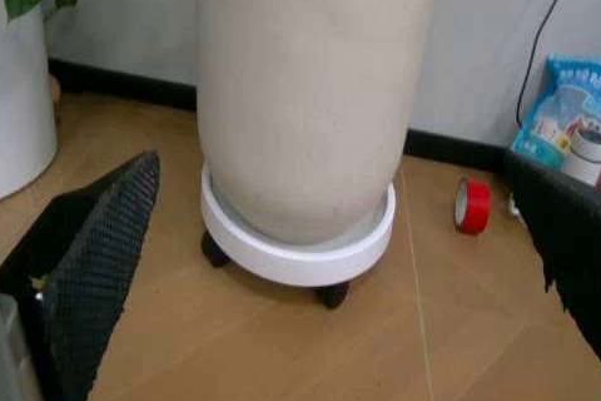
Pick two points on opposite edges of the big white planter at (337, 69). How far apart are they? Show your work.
Physical size ≈ 34.8 cm
Edge pixels: (198, 51), (417, 80)
Size in the image = √((417 - 198)² + (80 - 51)²) = 221 px
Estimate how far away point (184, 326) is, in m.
0.697
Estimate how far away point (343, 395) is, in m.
0.637
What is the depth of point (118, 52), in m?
1.193
